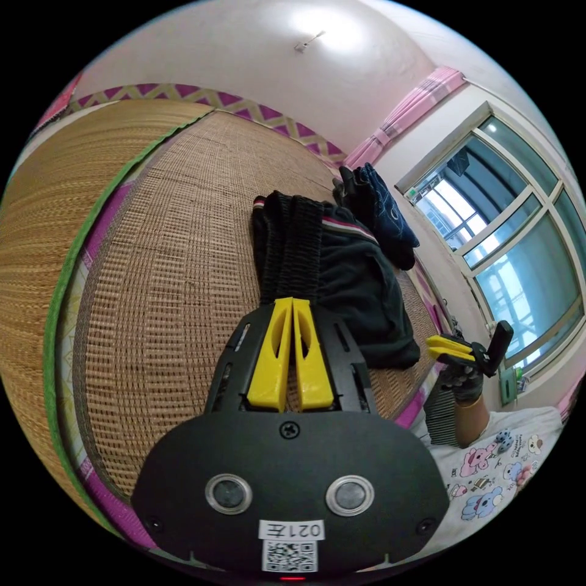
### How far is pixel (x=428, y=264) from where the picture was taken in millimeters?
1089 mm

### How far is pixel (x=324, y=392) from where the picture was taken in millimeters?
64 mm

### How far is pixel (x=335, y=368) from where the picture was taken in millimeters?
72 mm

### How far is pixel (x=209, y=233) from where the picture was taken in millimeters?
203 mm

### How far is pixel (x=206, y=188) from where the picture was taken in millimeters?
241 mm

